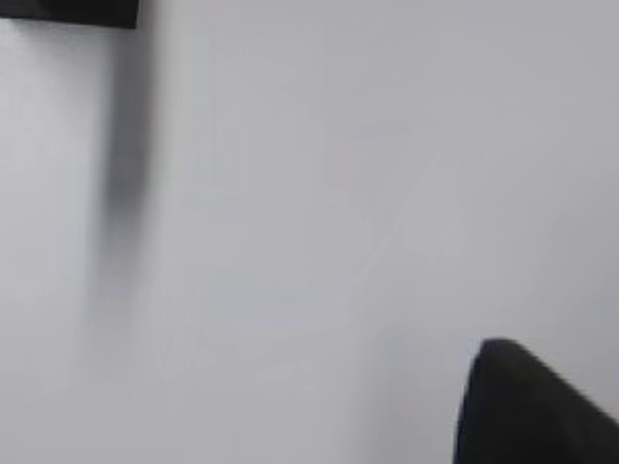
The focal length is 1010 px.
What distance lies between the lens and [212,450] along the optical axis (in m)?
0.363

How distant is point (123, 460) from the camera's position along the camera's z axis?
14.22 inches

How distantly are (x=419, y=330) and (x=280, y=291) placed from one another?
51 mm

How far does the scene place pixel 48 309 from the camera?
1.180 feet

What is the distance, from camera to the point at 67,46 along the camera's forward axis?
1.179 feet

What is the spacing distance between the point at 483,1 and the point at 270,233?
0.111 metres

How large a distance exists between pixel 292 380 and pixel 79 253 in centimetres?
8.9

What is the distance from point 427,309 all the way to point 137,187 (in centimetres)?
11.2

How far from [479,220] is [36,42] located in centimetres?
17.1

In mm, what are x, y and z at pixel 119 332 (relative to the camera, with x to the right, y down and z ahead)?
(-68, 36, 361)

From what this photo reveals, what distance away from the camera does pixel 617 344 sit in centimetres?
36.9

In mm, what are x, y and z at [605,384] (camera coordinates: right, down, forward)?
(103, 53, 369)

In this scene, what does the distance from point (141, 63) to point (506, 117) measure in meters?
0.131

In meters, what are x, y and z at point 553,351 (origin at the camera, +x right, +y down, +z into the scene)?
(0.085, 0.042, 0.368)

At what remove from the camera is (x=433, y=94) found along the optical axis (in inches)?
14.38

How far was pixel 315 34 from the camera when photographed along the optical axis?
14.30 inches

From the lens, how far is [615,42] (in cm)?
36.8

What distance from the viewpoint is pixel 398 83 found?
365mm
